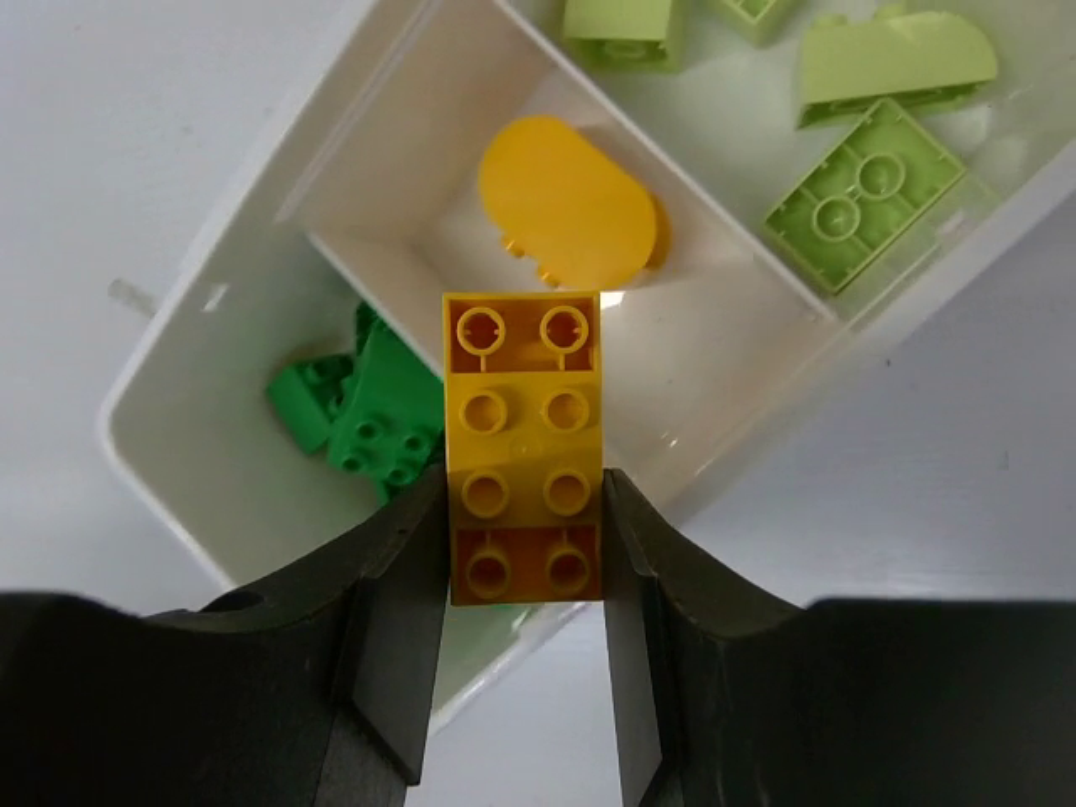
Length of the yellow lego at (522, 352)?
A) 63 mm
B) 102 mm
A
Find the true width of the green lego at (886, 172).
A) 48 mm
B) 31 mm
B
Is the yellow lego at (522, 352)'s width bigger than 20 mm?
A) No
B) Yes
B
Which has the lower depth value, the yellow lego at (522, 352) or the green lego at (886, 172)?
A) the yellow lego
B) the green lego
A
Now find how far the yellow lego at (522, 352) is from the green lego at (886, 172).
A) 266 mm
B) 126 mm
B
